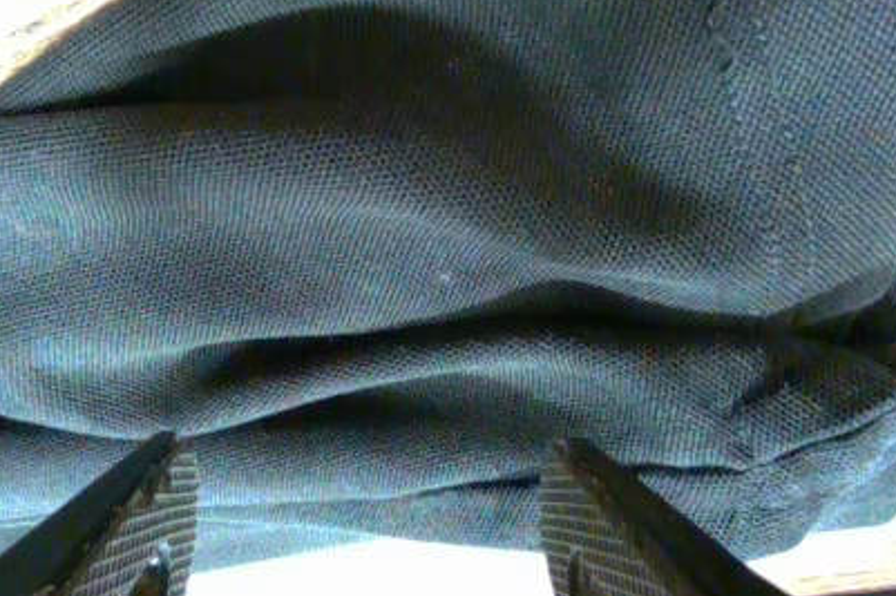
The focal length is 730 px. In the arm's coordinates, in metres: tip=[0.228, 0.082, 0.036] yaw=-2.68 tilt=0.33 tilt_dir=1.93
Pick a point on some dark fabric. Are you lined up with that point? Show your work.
Dark fabric: pixel (434, 199)
Spot straight below the gripper: (372, 318)
Gap right in the image ≈ 0.009 m
Gap up in the image ≈ 0.025 m
Image right, in the arm's axes = (cos(yaw), sin(yaw)) = (cos(-2.68), sin(-2.68)) = (-0.895, -0.445)
Image up, in the arm's axes = (-sin(yaw), cos(yaw)) = (0.445, -0.895)
Move = gap right * image right + gap up * image up = 0.009 * (-0.895, -0.445) + 0.025 * (0.445, -0.895) = (0.003, -0.026) m
New position = tip + move = (0.228, 0.082) + (0.003, -0.026) = (0.231, 0.056) m
Length of the move = sqrt(0.003^2 + (-0.026)^2) = 0.026 m
Lined up (within 0.02 m)? 0.026 >= 0.02, so no
